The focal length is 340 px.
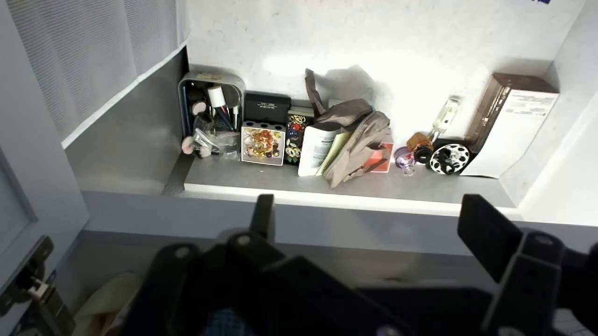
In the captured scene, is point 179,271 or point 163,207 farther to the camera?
point 163,207

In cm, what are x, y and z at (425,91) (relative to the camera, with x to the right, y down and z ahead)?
(30.0, -18.8, 83.3)

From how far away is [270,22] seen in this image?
2.417 ft

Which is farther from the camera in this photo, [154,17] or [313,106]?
[313,106]

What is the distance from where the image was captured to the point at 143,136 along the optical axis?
0.662m

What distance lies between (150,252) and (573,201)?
844mm

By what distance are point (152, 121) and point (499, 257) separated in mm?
692

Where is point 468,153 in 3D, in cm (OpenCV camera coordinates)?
(43.8, -4.0, 90.3)

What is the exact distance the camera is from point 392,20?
0.731 meters

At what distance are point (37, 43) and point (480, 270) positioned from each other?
0.515 metres

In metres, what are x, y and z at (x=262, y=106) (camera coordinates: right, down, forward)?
(-0.096, -0.152, 0.831)

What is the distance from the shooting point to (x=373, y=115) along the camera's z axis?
0.735 meters

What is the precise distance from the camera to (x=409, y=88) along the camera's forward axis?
2.719 feet

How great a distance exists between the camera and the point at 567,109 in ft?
2.456

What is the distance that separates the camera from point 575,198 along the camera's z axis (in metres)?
0.741

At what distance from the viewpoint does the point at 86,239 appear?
35.7cm

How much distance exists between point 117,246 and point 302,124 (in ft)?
1.817

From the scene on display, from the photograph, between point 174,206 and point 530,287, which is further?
point 174,206

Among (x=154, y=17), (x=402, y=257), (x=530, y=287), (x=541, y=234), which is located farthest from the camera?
(x=154, y=17)

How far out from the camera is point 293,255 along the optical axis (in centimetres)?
36.8

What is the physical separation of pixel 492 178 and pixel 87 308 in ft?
3.148

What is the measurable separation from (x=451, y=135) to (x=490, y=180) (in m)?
0.182

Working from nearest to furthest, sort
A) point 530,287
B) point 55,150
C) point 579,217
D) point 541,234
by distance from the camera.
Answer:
point 530,287, point 541,234, point 55,150, point 579,217
